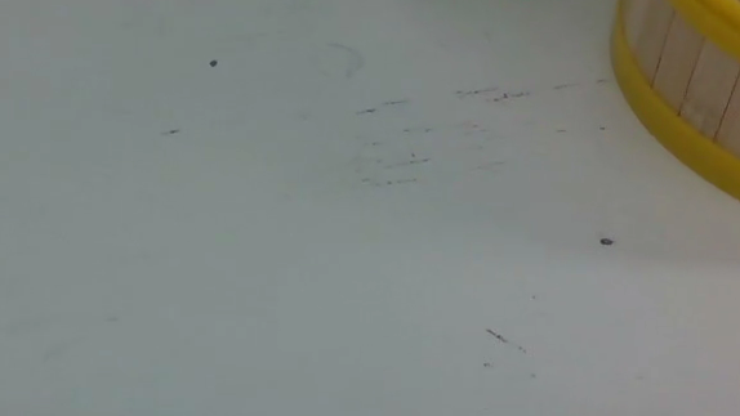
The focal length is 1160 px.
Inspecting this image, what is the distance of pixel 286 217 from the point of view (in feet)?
1.379

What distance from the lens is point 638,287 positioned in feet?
1.327

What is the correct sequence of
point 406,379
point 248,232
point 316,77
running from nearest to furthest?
point 406,379
point 248,232
point 316,77

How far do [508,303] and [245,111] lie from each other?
0.448ft

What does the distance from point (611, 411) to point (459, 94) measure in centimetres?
16.0

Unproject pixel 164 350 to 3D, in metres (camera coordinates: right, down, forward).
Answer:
(-0.066, 0.046, 0.370)

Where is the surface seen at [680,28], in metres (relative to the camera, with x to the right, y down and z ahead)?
(0.109, -0.063, 0.436)

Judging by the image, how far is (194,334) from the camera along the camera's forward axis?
0.377 meters

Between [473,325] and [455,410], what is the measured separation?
3.6cm

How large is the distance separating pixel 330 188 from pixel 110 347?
0.107m

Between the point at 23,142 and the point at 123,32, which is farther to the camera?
the point at 123,32

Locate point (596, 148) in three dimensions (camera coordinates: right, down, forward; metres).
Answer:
(0.085, -0.022, 0.457)

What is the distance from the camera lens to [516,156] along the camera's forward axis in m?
0.451

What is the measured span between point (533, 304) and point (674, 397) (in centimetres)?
5.3

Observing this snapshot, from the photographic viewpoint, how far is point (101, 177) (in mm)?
430

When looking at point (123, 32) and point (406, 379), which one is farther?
point (123, 32)

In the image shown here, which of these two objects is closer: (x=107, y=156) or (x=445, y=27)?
(x=107, y=156)

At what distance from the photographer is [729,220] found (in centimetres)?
43.2

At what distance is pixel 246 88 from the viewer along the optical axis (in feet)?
1.559

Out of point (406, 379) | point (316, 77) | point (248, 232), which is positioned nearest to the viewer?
point (406, 379)

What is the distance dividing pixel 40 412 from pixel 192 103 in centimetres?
15.9

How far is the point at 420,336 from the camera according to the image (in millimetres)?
382

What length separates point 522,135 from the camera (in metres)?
0.460
